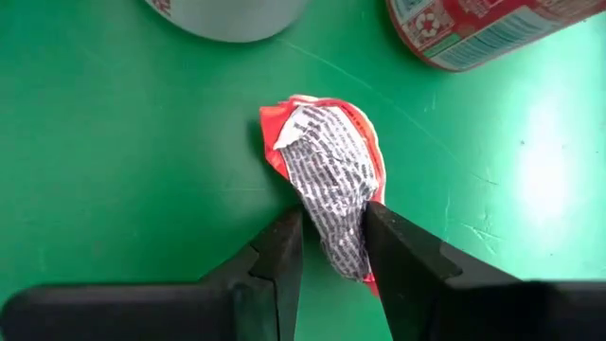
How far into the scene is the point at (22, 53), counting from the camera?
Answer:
around 9 centimeters
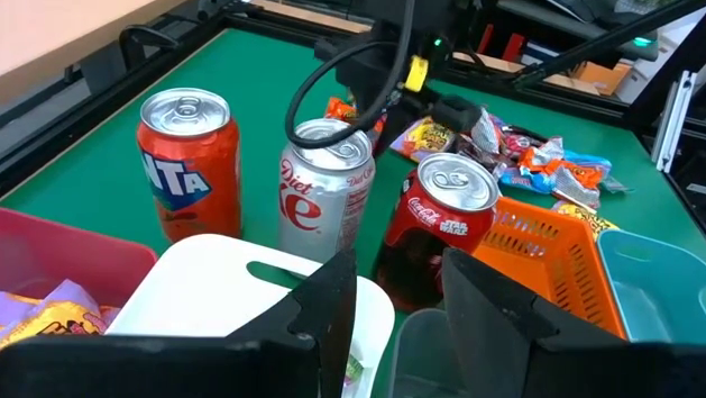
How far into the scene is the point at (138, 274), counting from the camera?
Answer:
around 24 centimeters
